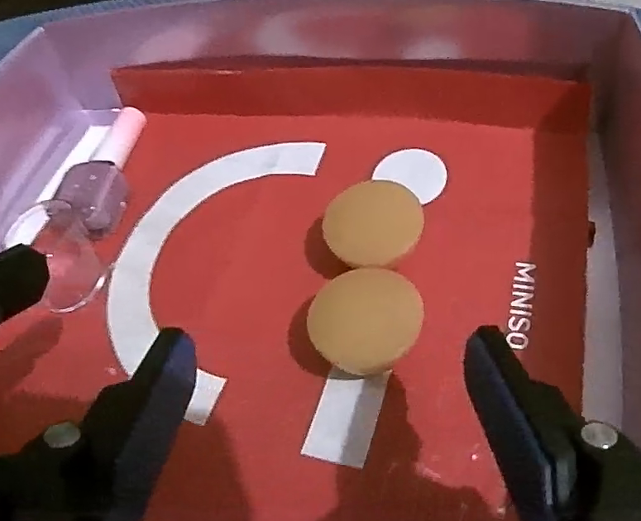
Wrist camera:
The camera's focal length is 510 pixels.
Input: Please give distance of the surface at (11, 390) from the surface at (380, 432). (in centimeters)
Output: I'd say 15 centimetres.
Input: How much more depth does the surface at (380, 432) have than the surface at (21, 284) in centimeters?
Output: Just about 3 centimetres.
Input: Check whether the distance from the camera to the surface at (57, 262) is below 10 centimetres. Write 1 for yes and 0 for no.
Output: 0
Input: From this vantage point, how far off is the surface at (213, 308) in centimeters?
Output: Estimated at 20 centimetres.
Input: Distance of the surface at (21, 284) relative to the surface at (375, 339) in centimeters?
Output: I get 11 centimetres.
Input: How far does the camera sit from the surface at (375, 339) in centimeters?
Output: The camera is 16 centimetres from the surface at (375, 339).
